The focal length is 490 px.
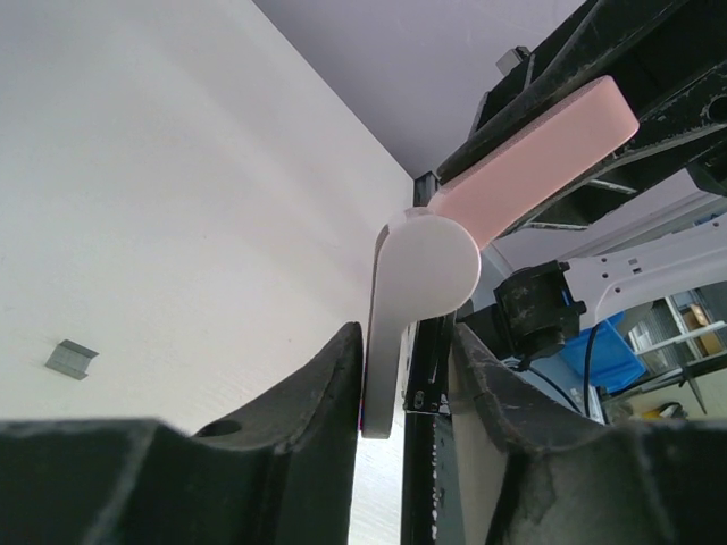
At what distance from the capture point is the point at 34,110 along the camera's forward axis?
29.7 centimetres

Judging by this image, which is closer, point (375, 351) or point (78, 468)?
point (78, 468)

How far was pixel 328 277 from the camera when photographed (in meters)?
0.443

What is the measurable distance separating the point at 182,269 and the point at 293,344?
0.316 ft

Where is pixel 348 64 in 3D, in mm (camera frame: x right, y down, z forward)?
(-19, -274, 650)

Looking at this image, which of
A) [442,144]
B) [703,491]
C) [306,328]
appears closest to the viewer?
[703,491]

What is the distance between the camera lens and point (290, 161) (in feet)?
1.567

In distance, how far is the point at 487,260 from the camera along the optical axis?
78.8 centimetres

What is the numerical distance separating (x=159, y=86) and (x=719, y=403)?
4468mm

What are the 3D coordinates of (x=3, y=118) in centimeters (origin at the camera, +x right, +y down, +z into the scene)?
(-19.2, -8.2, 28.2)

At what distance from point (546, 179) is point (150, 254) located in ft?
0.853

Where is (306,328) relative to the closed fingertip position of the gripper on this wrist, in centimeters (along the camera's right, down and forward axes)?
(-5.7, 2.5, 24.1)

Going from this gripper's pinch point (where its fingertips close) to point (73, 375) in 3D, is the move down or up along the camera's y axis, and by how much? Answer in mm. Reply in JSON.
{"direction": "down", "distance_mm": 31}

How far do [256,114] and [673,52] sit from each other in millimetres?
392

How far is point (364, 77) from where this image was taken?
2.170ft

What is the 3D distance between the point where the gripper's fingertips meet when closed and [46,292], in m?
0.200

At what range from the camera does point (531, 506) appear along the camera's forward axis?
0.053 m

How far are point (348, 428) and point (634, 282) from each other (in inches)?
17.09

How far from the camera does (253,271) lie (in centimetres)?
37.3

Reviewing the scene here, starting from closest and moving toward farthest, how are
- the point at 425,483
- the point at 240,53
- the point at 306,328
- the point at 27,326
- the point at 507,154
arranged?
1. the point at 507,154
2. the point at 27,326
3. the point at 306,328
4. the point at 425,483
5. the point at 240,53

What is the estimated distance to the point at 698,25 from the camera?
0.135m

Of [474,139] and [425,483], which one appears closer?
[474,139]

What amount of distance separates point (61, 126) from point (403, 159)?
50.4 cm

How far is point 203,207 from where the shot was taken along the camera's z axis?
1.193ft

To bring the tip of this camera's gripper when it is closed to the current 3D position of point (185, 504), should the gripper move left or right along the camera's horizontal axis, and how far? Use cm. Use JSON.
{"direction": "left", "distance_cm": 2.7}

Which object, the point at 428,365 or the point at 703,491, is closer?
the point at 703,491

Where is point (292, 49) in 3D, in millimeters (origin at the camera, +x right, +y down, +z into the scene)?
(-82, -264, 590)
